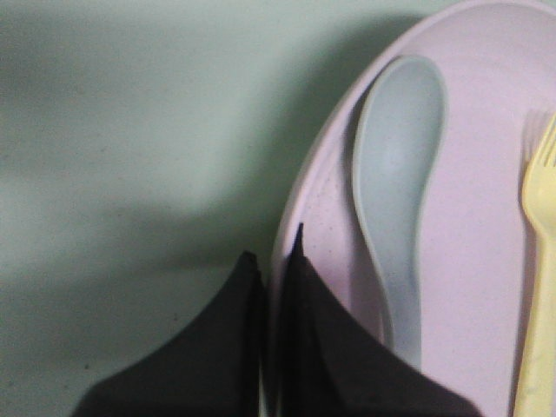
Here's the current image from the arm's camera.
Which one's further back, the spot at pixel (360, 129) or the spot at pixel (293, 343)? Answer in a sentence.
The spot at pixel (360, 129) lies farther out.
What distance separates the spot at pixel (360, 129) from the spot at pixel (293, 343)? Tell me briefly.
Best guess: 8.1 centimetres.
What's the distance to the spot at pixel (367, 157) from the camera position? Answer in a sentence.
I'd say 15.2 centimetres.
